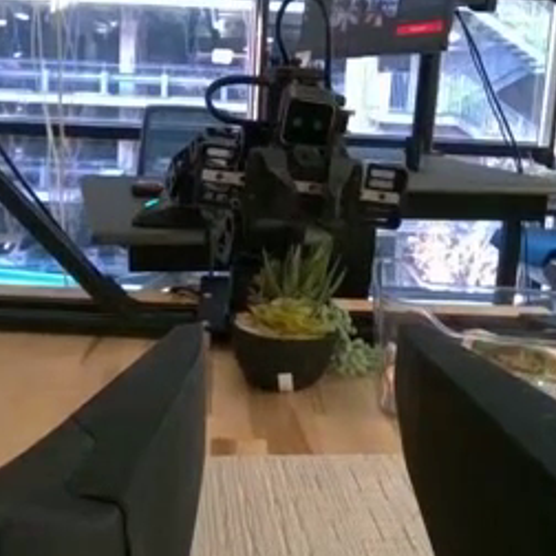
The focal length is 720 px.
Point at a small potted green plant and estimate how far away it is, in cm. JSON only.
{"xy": [292, 338], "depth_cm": 63.2}
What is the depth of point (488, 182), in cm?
113.8
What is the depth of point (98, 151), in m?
3.319
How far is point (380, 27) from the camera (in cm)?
121.8
